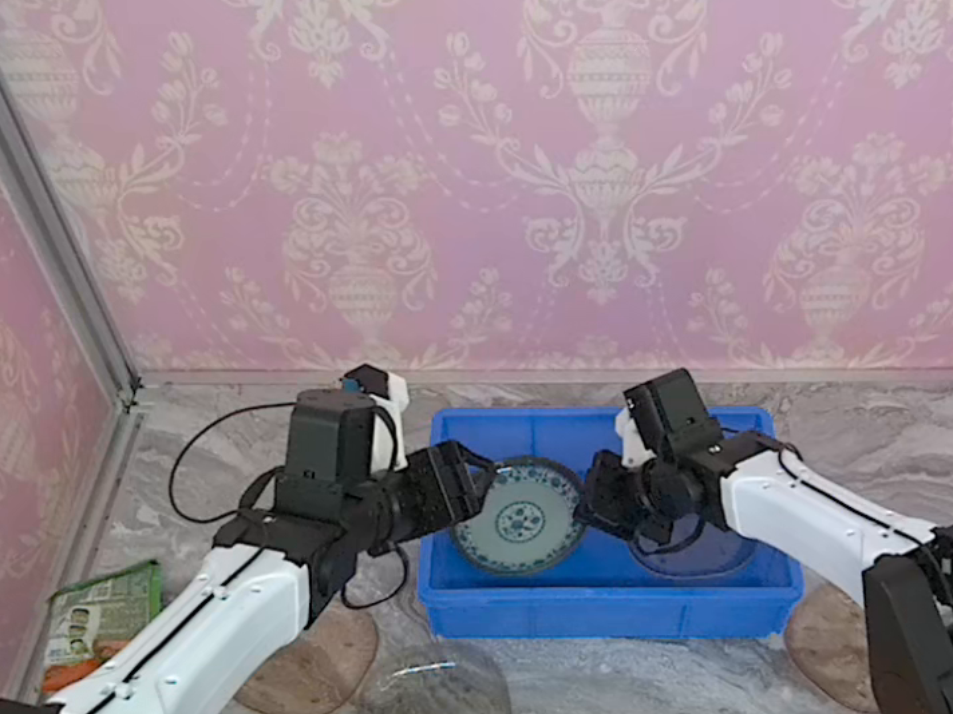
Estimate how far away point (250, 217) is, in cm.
109.4
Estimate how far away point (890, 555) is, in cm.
63.7
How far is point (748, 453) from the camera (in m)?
0.799
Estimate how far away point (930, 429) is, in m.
1.189
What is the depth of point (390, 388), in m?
0.828
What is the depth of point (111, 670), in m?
0.514
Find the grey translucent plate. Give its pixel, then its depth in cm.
(435, 713), 95.6 cm
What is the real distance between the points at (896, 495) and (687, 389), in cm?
39.3
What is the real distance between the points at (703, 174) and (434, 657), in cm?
57.4
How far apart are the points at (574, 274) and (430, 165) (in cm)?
21.0
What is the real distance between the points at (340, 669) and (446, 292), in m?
0.460
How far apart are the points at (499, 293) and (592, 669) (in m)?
0.462
